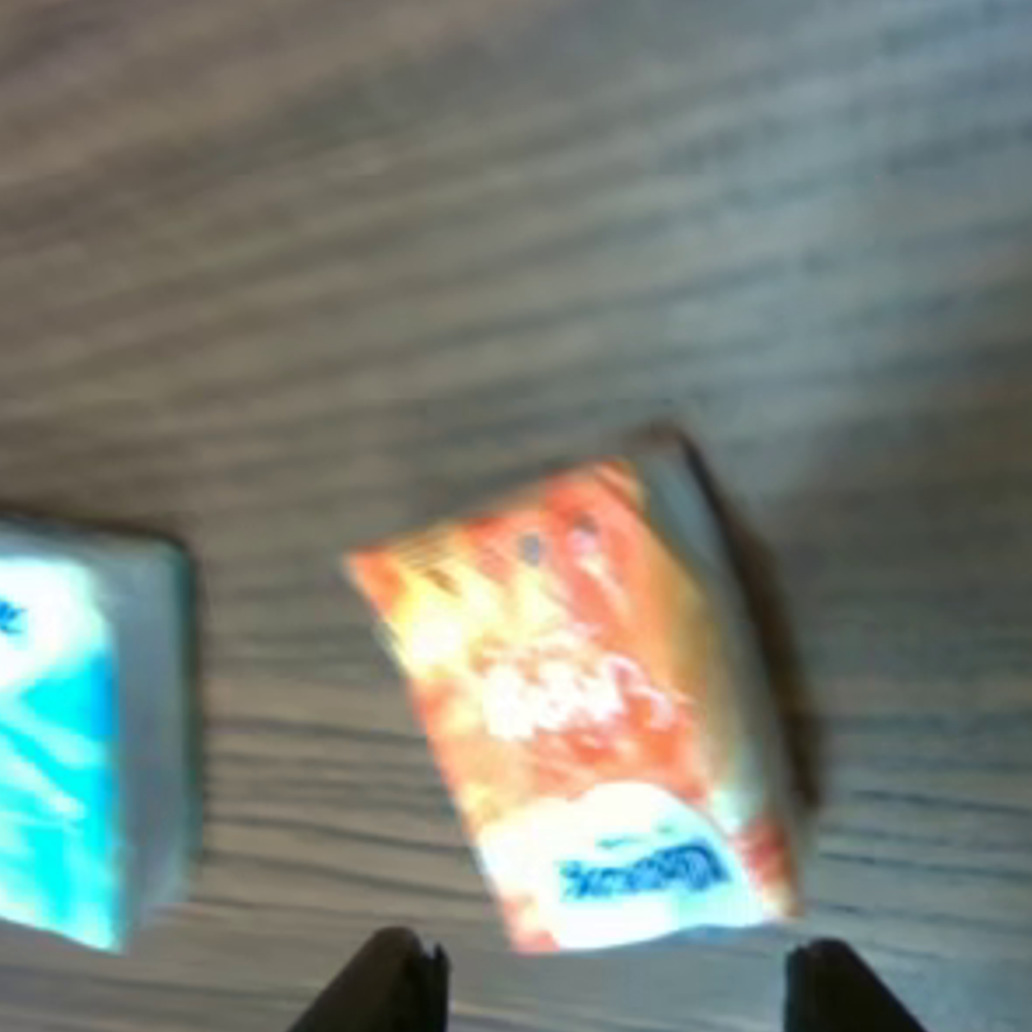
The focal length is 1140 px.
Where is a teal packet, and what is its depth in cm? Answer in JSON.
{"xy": [26, 655], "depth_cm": 19.3}
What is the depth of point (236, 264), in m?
0.19
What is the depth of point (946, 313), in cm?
16.6
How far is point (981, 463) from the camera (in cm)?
17.1
